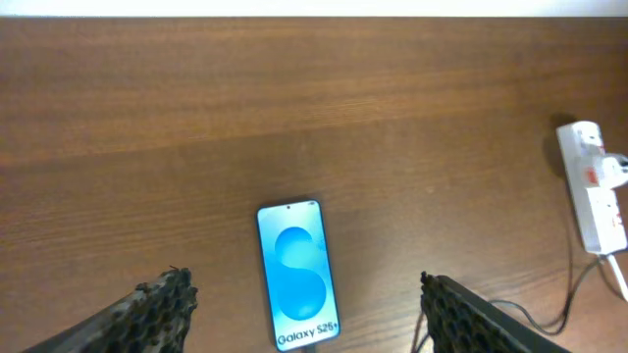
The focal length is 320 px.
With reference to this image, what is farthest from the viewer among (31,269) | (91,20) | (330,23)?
(330,23)

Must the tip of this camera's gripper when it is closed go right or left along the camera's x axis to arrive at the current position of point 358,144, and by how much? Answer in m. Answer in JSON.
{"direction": "right", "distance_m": 0.057}

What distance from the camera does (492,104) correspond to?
482 millimetres

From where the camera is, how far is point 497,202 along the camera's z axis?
461mm

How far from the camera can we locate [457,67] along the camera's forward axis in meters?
0.473

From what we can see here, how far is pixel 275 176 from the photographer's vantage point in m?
0.372

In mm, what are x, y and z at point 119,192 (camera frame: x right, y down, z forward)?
(-200, 16, 324)

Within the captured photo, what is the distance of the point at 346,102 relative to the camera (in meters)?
0.412

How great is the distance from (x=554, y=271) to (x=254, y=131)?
0.485 metres

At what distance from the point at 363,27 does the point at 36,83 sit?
381mm

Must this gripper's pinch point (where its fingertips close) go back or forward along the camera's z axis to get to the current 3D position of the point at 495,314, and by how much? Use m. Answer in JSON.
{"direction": "back", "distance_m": 0.026}

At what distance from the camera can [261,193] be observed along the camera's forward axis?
14.39 inches

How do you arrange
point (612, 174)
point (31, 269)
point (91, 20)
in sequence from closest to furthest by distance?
point (31, 269), point (91, 20), point (612, 174)

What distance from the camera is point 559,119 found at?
52.1 cm

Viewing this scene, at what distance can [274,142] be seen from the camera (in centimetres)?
37.7

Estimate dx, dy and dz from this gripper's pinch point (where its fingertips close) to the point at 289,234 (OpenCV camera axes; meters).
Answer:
(-0.027, 0.031, 0.263)

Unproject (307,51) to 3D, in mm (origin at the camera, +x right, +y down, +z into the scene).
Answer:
(-9, -160, 405)

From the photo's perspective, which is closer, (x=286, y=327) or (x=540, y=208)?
(x=286, y=327)

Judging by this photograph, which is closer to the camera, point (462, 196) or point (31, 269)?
point (31, 269)

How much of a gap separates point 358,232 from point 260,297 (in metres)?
0.137

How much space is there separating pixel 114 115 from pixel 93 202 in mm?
92

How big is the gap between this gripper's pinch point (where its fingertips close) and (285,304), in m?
0.276

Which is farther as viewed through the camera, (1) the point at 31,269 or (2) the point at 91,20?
(2) the point at 91,20

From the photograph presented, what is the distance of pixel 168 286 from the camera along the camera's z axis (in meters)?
0.081

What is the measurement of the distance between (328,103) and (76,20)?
11.32 inches

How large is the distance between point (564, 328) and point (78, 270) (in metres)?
0.635

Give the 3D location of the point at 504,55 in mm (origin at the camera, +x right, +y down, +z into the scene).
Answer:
(303, -194, 504)
